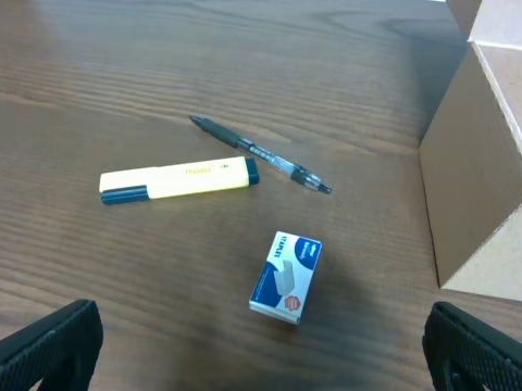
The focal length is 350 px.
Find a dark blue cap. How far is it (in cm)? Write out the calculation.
Location: (125, 196)
Edges: (101, 198), (147, 192)
Size in pixels = sqrt((147 - 101)**2 + (198 - 192)**2) = 46 px
Actual size ~ 3.3 cm
Distance = focal length * actual size / size in pixels = 350 * 3.3 / 46 = 25.1 cm
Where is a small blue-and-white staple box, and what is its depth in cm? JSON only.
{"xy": [287, 276], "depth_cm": 21.3}
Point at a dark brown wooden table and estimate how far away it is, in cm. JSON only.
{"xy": [41, 76], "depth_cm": 36.3}
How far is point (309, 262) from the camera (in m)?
0.219
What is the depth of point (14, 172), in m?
0.281
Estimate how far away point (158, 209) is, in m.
0.262
